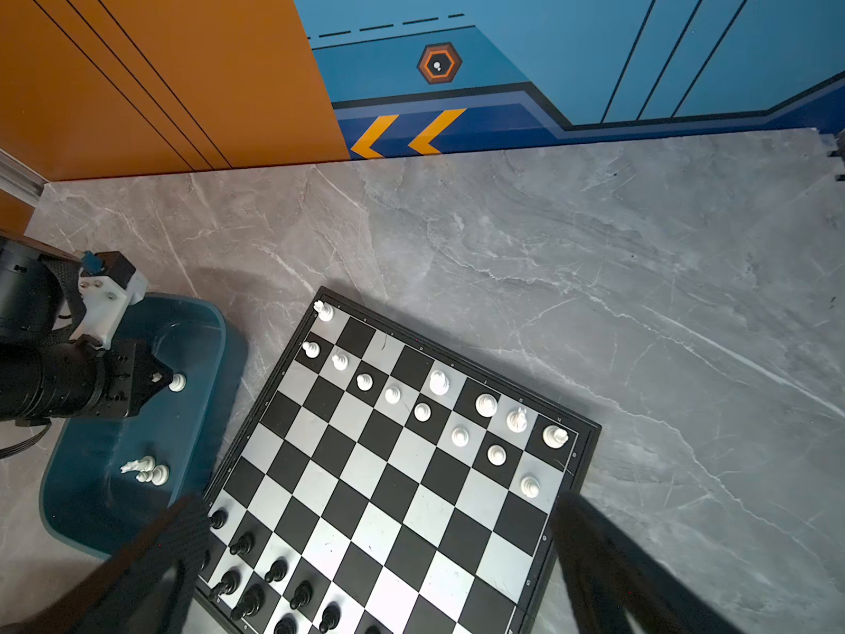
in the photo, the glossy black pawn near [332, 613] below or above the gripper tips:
below
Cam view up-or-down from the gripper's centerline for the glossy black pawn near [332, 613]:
down
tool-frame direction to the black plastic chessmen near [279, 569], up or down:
down
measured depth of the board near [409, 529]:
32.5 centimetres
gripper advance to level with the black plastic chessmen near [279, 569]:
13.2 centimetres
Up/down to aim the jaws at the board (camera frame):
down
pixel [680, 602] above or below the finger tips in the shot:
below
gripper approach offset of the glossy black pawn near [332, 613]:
10.6 centimetres
